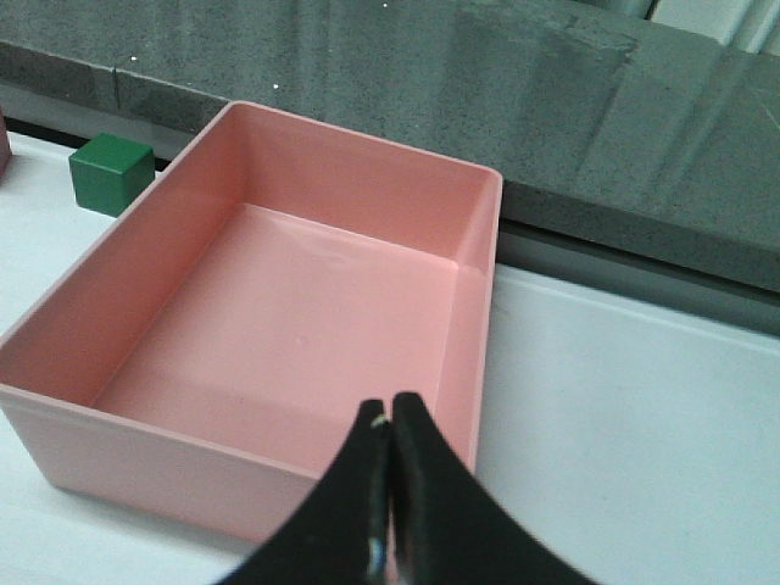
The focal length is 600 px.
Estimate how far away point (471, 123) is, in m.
0.583
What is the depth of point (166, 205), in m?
0.421
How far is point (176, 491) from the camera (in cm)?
31.5
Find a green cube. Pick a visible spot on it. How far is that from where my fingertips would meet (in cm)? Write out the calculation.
Where the fingertips would meet: pixel (401, 443), depth ≈ 11.7 cm
Green cube: pixel (112, 167), depth ≈ 49.8 cm
Forward = object depth - fingertip depth = 49.8 - 11.7 = 38.1 cm
Right of the fingertips ≈ -22.8 cm
Down from the fingertips ≈ -12.3 cm
Total distance = √(forward² + right² + down²) = √(38.1² + (-22.8)² + (-12.3)²) = 46.1 cm
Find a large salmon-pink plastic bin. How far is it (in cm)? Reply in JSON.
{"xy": [299, 273], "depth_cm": 51.0}
